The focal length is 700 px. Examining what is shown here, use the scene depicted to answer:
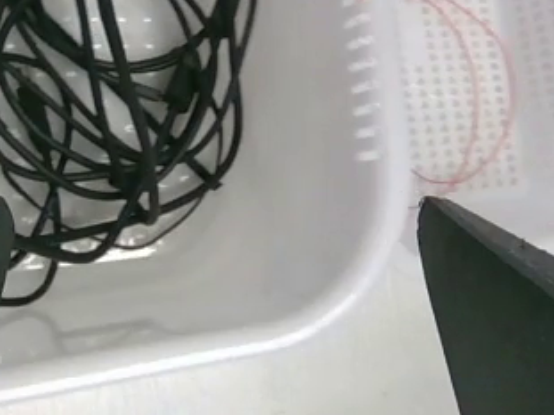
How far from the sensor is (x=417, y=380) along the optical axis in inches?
21.02

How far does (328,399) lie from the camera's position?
499mm

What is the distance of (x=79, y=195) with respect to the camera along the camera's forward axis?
0.398m

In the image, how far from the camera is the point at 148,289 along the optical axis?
44.3 centimetres

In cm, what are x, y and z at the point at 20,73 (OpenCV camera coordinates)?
(-15.0, -7.8, 39.4)

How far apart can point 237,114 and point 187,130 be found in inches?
1.51

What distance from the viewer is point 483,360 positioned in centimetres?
12.0

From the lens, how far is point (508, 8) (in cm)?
58.6

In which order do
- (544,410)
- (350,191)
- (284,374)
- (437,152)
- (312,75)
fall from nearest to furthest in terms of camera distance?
1. (544,410)
2. (350,191)
3. (312,75)
4. (284,374)
5. (437,152)

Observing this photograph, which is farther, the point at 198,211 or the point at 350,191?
the point at 198,211

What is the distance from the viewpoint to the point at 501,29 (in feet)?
1.931

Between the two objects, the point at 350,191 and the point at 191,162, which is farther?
the point at 191,162

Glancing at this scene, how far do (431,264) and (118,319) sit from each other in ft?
1.051

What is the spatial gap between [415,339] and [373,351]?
1.50 inches

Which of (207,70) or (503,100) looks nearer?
(207,70)

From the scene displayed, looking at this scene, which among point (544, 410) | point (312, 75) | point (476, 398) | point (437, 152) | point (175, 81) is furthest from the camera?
point (437, 152)

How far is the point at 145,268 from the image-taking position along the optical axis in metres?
0.442

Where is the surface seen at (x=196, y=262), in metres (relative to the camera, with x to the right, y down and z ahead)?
(-0.053, 0.035, 0.459)

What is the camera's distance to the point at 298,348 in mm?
490

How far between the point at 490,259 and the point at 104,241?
0.301 m

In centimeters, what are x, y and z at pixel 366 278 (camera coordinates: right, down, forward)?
(4.2, 3.3, 34.4)

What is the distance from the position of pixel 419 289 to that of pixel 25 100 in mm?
315

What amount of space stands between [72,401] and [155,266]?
3.68 inches
